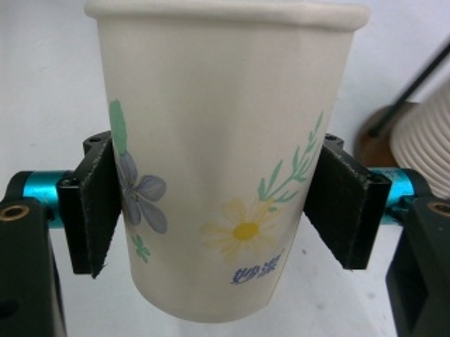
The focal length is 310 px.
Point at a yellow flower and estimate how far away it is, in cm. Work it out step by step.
Position in the image: (243, 236)
Edges: (207, 236), (275, 218)
Span in pixels = √((275 − 207)² + (236 − 218)²) = 70 px
Real span ≈ 1.6 cm
Depth = focal length × real span ÷ span in pixels = 310 × 1.6 ÷ 70 = 7.1 cm
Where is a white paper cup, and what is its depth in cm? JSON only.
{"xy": [224, 68], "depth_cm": 5.1}
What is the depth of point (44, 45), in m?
0.271
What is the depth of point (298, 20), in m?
0.049
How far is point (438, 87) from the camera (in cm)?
17.9
